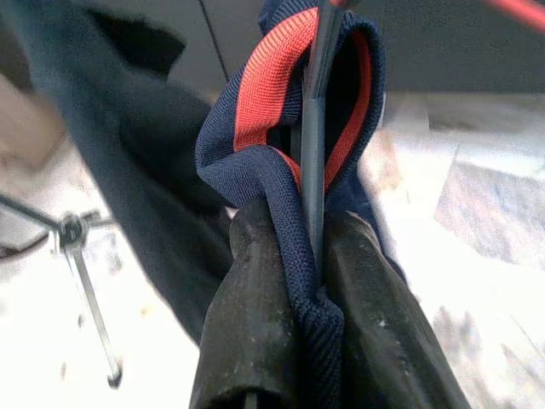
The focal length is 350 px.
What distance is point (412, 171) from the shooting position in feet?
3.010

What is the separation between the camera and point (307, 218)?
0.237 feet

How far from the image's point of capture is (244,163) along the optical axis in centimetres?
9.4

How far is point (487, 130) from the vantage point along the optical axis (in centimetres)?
94.7

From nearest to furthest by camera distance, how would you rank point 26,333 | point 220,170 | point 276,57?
1. point 276,57
2. point 220,170
3. point 26,333

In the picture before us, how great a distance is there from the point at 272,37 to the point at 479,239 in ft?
2.846

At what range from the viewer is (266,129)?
0.315 feet

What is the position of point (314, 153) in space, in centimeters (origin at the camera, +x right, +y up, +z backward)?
(0.9, 1.1, -7.9)

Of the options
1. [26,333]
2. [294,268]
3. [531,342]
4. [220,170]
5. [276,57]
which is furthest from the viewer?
[26,333]

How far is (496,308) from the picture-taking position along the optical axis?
0.713m

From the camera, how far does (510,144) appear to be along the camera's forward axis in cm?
91.3

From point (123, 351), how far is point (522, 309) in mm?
869

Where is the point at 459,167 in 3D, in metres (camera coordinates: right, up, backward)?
(0.486, 0.095, -0.903)

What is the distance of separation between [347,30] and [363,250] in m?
0.046

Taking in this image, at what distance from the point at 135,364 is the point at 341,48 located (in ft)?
2.787

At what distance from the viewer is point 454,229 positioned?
0.817 metres

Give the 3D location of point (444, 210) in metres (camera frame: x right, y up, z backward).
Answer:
(0.417, -0.016, -0.847)

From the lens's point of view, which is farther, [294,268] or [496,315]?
[496,315]

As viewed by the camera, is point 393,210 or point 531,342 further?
point 393,210

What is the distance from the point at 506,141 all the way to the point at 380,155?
0.334 meters

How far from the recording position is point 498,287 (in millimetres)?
735

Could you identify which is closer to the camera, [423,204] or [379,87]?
[379,87]

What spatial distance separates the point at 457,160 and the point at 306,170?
3.183 ft
